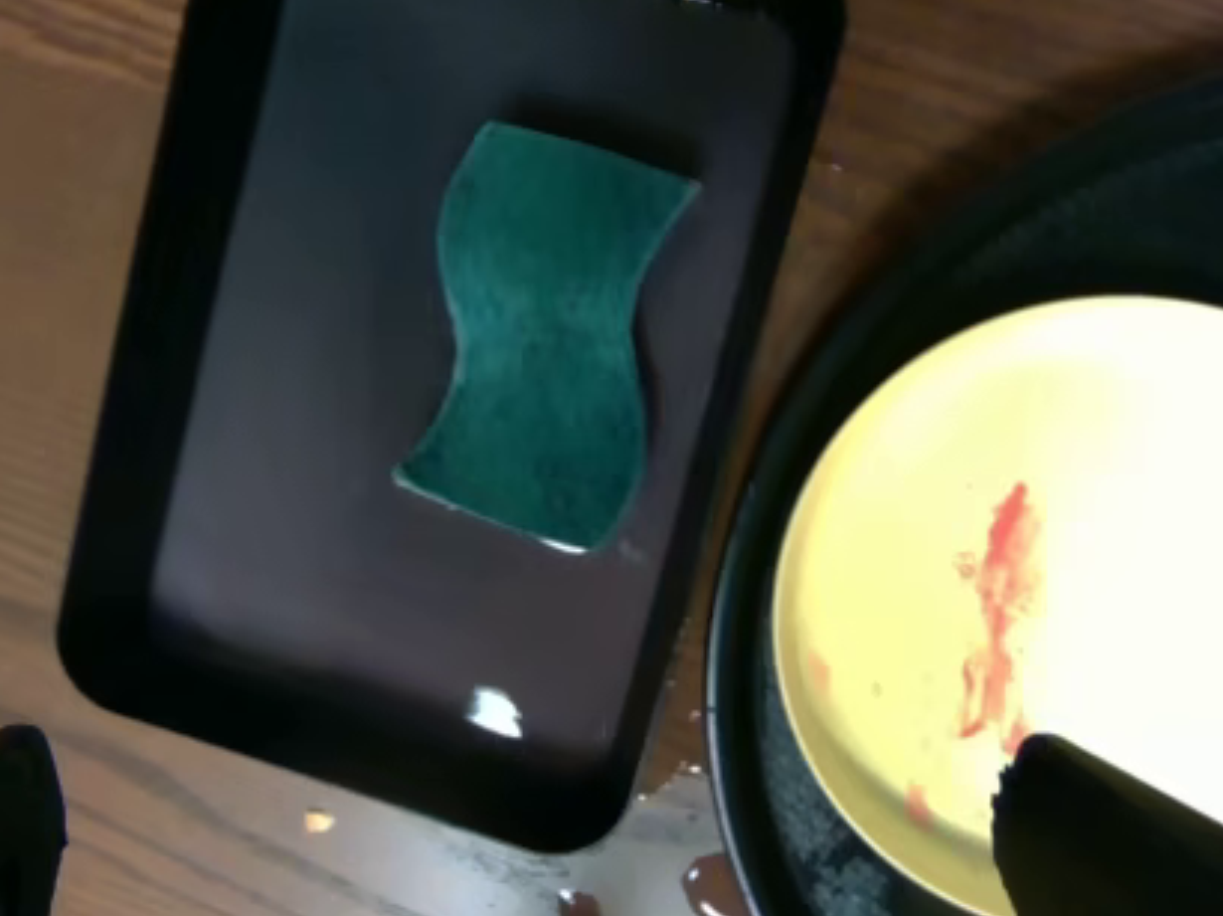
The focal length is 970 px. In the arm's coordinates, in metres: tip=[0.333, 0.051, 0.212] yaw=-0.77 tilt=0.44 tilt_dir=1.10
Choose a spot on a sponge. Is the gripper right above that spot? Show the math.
Sponge: pixel (559, 210)
Spot straight below the gripper: (613, 528)
Gap right in the picture ≈ -0.016 m
Gap up in the picture ≈ 0.093 m
Picture right, in the arm's axes = (cos(yaw), sin(yaw)) = (cos(-0.77), sin(-0.77)) = (0.718, -0.696)
Picture up, in the arm's axes = (-sin(yaw), cos(yaw)) = (0.696, 0.718)
Move = gap right * picture right + gap up * picture up = -0.016 * (0.718, -0.696) + 0.093 * (0.696, 0.718) = (0.053, 0.078) m
New position = tip + move = (0.333, 0.051) + (0.053, 0.078) = (0.386, 0.129) m
Distance to move = sqrt(0.053^2 + 0.078^2) = 0.094 m
Lined up (within 0.02 m)? 0.094 >= 0.02, so no
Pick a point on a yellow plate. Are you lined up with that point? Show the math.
Yellow plate: pixel (1129, 553)
Spot straight below the gripper: (613, 528)
Gap right in the picture ≈ 0.153 m
Gap up in the picture ≈ -0.006 m
Picture right, in the arm's axes = (cos(yaw), sin(yaw)) = (cos(-0.77), sin(-0.77)) = (0.718, -0.696)
Picture up, in the arm's axes = (-sin(yaw), cos(yaw)) = (0.696, 0.718)
Move = gap right * picture right + gap up * picture up = 0.153 * (0.718, -0.696) + (-0.006) * (0.696, 0.718) = (0.106, -0.111) m
New position = tip + move = (0.333, 0.051) + (0.106, -0.111) = (0.439, -0.060) m
Distance to move = sqrt(0.106^2 + (-0.111)^2) = 0.153 m
Lined up (within 0.02 m)? 0.153 >= 0.02, so no
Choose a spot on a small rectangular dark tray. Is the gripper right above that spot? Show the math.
Small rectangular dark tray: pixel (299, 619)
Spot straight below the gripper: (613, 528)
Gap right in the picture ≈ -0.108 m
Gap up in the picture ≈ -0.038 m
Picture right, in the arm's axes = (cos(yaw), sin(yaw)) = (cos(-0.77), sin(-0.77)) = (0.718, -0.696)
Picture up, in the arm's axes = (-sin(yaw), cos(yaw)) = (0.696, 0.718)
Move = gap right * picture right + gap up * picture up = -0.108 * (0.718, -0.696) + (-0.038) * (0.696, 0.718) = (-0.104, 0.048) m
New position = tip + move = (0.333, 0.051) + (-0.104, 0.048) = (0.229, 0.099) m
Distance to move = sqrt((-0.104)^2 + 0.048^2) = 0.115 m
Lined up (within 0.02 m)? 0.115 >= 0.02, so no
